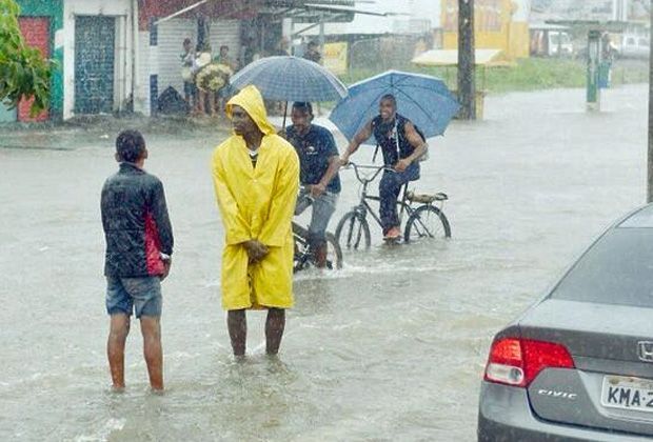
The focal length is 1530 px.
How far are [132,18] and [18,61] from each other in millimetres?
28274

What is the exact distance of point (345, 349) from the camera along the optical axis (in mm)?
10352

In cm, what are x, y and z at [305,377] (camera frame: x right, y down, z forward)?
(-13, 97, 949)

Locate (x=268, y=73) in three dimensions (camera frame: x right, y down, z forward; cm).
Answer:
(-48, -122, 1266)

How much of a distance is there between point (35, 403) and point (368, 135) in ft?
22.4

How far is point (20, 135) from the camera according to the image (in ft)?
95.6

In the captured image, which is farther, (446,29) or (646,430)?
(446,29)

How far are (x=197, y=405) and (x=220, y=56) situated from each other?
27628 mm

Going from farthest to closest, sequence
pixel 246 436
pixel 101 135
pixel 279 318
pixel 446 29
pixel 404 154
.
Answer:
pixel 446 29 → pixel 101 135 → pixel 404 154 → pixel 279 318 → pixel 246 436

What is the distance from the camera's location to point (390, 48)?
203ft

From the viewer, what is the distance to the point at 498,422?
6098mm

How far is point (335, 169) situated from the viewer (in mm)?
12539

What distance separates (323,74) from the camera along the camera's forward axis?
42.3 feet

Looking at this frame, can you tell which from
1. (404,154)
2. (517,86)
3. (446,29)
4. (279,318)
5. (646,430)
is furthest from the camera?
(446,29)

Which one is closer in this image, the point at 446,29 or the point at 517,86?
the point at 517,86

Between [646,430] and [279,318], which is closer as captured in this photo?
[646,430]

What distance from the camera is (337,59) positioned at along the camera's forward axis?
48406mm

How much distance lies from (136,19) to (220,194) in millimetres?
24859

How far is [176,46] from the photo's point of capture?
3569 centimetres

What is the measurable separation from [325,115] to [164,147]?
8.66 metres

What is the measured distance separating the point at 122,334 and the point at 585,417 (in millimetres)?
3612

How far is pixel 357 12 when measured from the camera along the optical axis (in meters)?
36.6

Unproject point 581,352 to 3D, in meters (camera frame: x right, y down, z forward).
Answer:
(0.98, 0.51, 5.91)
